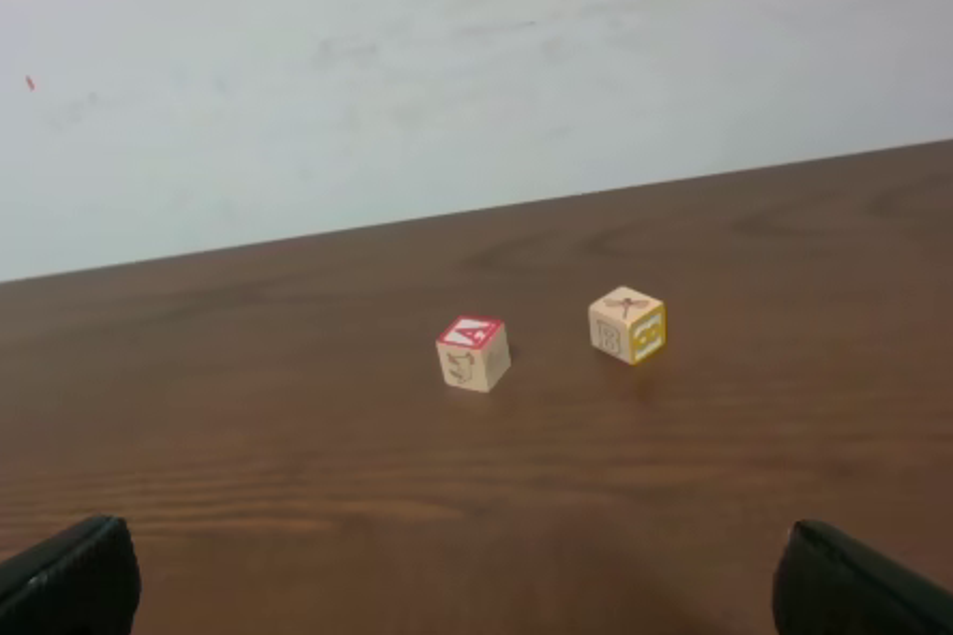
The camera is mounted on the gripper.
gripper approach distance the block seen at column 627, row 318 (centimeters) = 27
the block seen at column 627, row 318 L-R distance from jaws (centimeters; use signs: + is left) = -10
